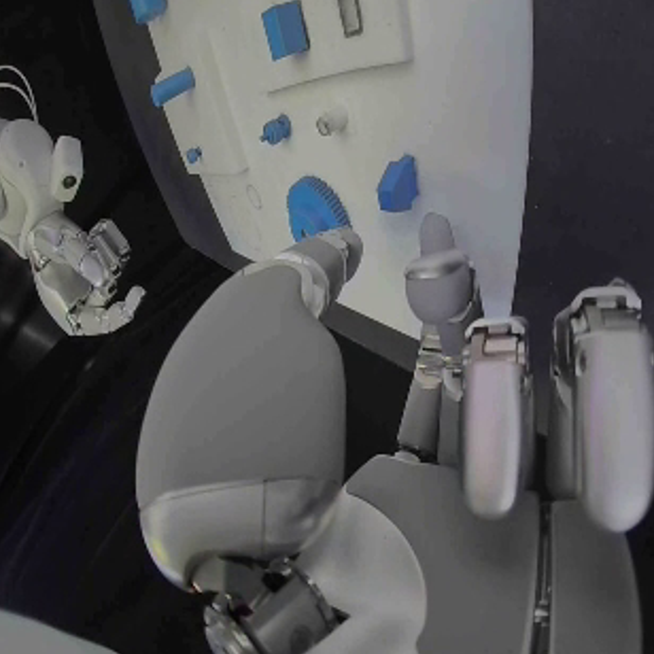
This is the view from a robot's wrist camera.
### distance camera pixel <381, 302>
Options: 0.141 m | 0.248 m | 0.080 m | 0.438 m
0.248 m

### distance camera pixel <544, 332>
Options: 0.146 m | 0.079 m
0.146 m

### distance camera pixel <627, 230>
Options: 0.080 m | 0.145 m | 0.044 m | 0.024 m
0.080 m

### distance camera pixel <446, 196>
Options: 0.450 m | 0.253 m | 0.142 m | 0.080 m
0.142 m

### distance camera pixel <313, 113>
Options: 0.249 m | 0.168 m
0.168 m

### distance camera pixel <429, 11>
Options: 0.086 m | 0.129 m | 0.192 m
0.086 m

